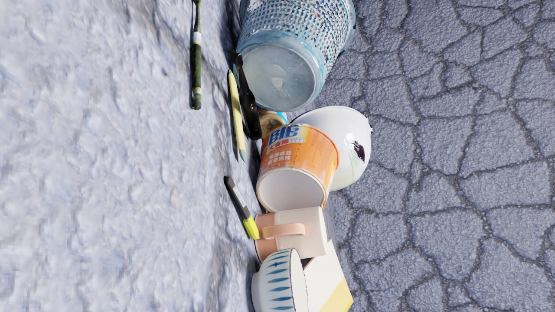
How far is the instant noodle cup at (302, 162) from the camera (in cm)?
70.4
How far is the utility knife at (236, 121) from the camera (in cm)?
61.8
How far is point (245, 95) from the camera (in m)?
0.58
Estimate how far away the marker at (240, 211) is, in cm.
55.9
